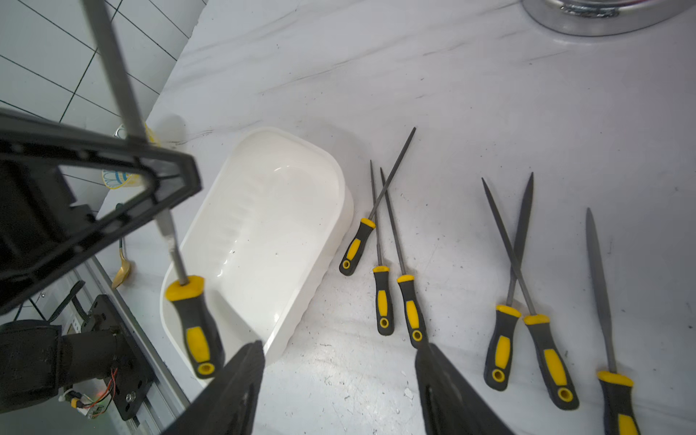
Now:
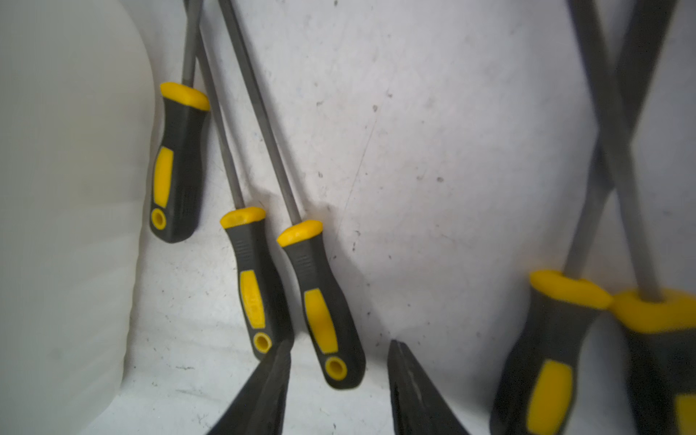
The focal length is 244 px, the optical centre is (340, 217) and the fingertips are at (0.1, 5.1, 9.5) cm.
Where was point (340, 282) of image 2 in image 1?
[419, 303]
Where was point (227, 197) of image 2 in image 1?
[371, 261]
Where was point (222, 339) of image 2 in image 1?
[352, 329]
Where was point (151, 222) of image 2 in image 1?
[341, 265]
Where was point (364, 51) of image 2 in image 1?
[435, 220]
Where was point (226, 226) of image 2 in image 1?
[374, 271]
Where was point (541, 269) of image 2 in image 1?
[499, 304]
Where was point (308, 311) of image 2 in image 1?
[407, 310]
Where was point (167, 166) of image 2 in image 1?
[357, 245]
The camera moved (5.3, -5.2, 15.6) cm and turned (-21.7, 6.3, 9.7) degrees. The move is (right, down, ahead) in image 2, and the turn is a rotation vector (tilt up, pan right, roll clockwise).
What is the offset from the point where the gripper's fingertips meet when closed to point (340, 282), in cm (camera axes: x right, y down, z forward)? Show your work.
Same point in image 1: (419, 303)
Lens distortion: small, but non-square pixels can throw off triangulation
Depth by eye ~ 10.0 cm
Right of the camera ~ 0.0 cm
Down from the camera ~ 2.5 cm
Offset = (right, down, depth) - fingertips = (0.0, 2.5, 10.0) - (0.1, 5.1, 9.5) = (-0.1, -2.6, 0.5) cm
Between the fingers? no
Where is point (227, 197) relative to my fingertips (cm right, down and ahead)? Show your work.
Same point in image 1: (371, 261)
Lens distortion: small
Corrected for the turn = (371, 261) rotated by (21.7, -6.3, -9.7) degrees = (343, 164)
Parallax in x = 343 - 227 = 116 px
Pixels from centre = 343 - 340 = 3 px
Depth = (focal length * move right - pixels from centre * move ahead) / parallax = (244 * 5.3 - 3 * 15.6) / 116 = (1293.2 - 46.8) / 116 = 1246.4 / 116 = 10.7 cm
Right of the camera = (x - centre x) * depth / focal length = (227 - 340) * 10.7 / 244 = -5.0 cm
Down from the camera = (y - centre y) * depth / focal length = (197 - 217) * 10.7 / 244 = -0.9 cm
Offset = (right, down, depth) - fingertips = (-5.0, -0.9, 10.7) - (0.1, 5.1, 9.5) = (-5.1, -6.0, 1.2) cm
Between the fingers? no
